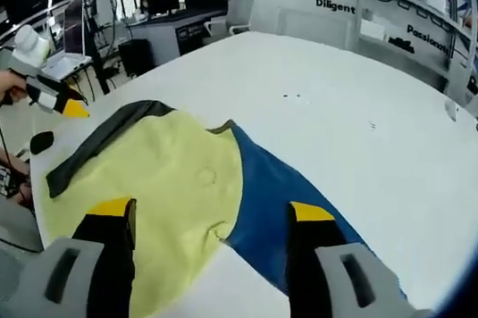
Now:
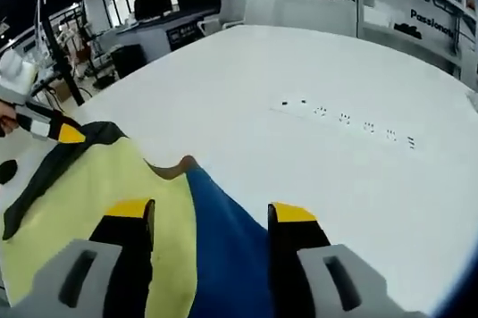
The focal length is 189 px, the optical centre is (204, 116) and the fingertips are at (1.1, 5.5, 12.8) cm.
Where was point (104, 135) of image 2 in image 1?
[155, 109]
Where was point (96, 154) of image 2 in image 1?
[150, 124]
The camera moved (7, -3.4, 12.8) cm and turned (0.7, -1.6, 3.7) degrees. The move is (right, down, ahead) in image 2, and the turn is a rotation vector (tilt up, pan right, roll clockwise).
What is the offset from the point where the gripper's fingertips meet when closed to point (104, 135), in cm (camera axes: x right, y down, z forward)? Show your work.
Match in image 1: (155, 109)
Lens distortion: too large to triangulate
Estimated depth ≈ 29.3 cm
Right of the camera ≈ -17.3 cm
Down from the camera ≈ 3.3 cm
From the fingertips = (right, down, depth) − fingertips = (-17.3, 3.3, 29.3) − (1.1, 5.5, 12.8) = (-18.4, -2.2, 16.5) cm
Between the fingers? no
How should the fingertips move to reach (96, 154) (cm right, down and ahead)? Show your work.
Match in image 1: (150, 124)
Lens distortion: too large to triangulate
Estimated depth ≈ 26.5 cm
Right of the camera ≈ -17.5 cm
Down from the camera ≈ 6.3 cm
From the fingertips = (right, down, depth) − fingertips = (-17.5, 6.3, 26.5) − (1.1, 5.5, 12.8) = (-18.6, 0.8, 13.7) cm
Between the fingers? no
